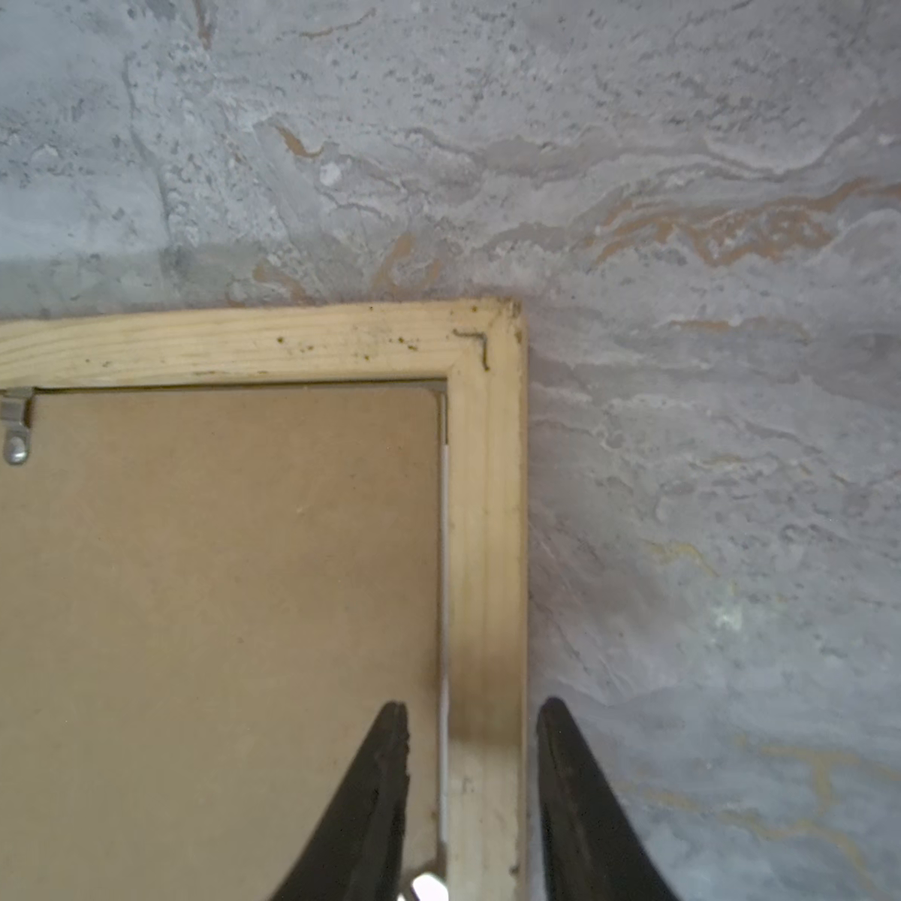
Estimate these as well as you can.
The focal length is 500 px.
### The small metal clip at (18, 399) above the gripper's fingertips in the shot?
yep

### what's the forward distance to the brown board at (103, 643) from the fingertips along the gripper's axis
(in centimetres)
3.4 cm

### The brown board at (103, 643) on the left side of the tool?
yep

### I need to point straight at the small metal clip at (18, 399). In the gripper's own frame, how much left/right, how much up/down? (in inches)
left by 4.6 in, then up by 1.5 in

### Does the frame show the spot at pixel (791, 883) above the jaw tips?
nope

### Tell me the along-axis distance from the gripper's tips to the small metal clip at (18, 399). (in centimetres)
6.3 cm

